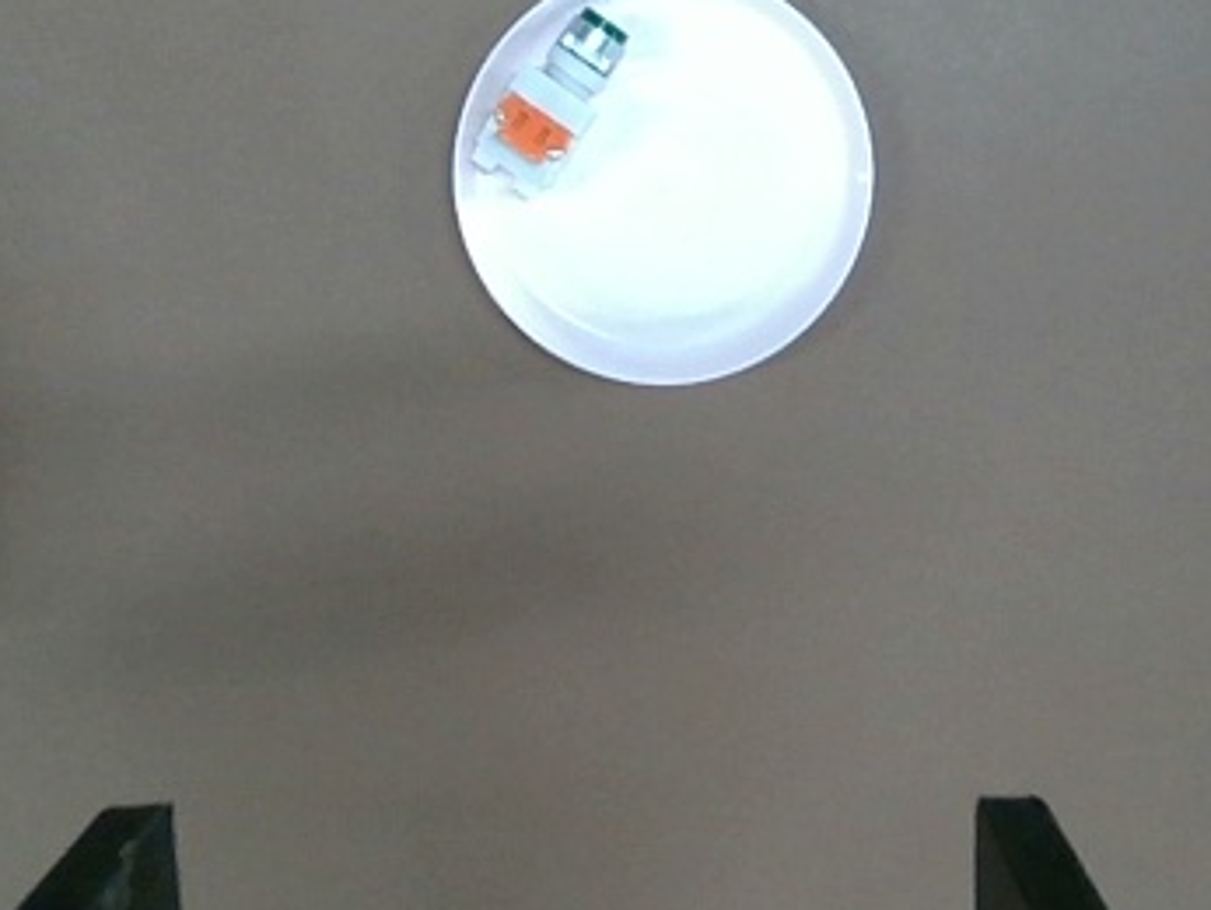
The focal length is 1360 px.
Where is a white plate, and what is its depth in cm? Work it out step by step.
Location: (701, 225)
Opposite edges: (453, 175), (873, 175)
Apparent size = 873 - 453 = 420 px
Real size ≈ 18.5 cm
Distance = focal length · real size / apparent size = 1360 · 18.5 / 420 = 59.9 cm
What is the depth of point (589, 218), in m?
0.61
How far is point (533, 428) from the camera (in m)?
0.63
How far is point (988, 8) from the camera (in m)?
0.60
